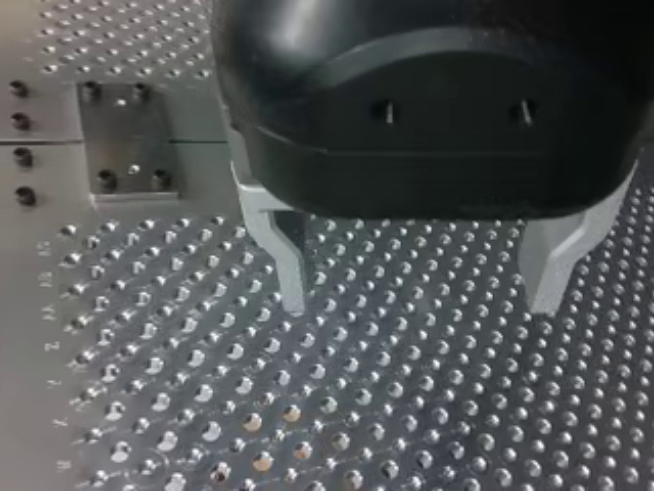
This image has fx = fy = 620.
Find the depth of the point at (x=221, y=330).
33.5 cm.
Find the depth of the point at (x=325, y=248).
39.0 cm.
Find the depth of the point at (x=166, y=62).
46.6 cm.
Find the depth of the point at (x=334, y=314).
35.9 cm.
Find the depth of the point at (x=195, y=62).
47.5 cm.
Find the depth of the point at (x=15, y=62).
42.6 cm.
